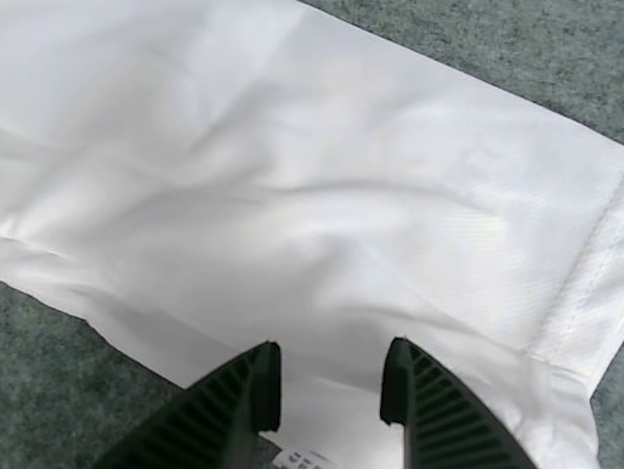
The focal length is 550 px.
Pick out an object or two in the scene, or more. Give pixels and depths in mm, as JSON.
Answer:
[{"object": "small tag", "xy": [305, 462], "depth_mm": 155}, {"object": "white shirt", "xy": [316, 185], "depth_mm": 191}]

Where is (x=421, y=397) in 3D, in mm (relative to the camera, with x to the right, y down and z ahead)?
(21, 32, 106)

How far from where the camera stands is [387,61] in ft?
0.70

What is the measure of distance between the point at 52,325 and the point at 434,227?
128mm

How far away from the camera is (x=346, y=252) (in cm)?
17.8

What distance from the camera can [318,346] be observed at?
0.17 meters

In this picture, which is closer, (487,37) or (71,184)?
(71,184)

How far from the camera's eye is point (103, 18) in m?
0.21

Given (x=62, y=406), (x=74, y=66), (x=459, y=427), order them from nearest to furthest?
1. (x=459, y=427)
2. (x=62, y=406)
3. (x=74, y=66)

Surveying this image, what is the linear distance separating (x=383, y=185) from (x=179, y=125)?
7.4cm

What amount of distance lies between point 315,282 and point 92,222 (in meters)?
0.07

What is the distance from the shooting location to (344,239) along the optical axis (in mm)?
180

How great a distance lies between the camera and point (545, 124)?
20.2cm

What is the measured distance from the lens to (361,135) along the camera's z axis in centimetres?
20.2

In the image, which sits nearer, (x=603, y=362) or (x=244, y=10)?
(x=603, y=362)

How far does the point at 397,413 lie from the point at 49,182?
0.14 metres

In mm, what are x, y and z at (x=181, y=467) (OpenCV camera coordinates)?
(-21, 37, 88)

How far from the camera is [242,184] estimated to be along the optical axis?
186 mm
